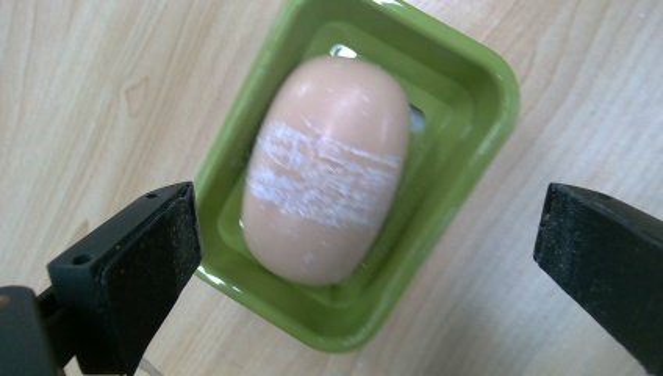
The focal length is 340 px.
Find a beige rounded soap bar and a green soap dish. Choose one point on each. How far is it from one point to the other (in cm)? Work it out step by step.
Beige rounded soap bar: pixel (330, 148), depth ≈ 12.0 cm
Green soap dish: pixel (457, 79), depth ≈ 13.0 cm
Difference across the image ≈ 5.6 cm
Depth difference = 13.0 - 12.0 = 1.0 cm
Total distance = sqrt(difference across the image^2 + depth difference^2) = sqrt(5.6^2 + 1.0^2) = 5.7 cm
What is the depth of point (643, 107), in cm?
14.0
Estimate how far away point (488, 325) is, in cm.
15.9
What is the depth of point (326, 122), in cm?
11.9
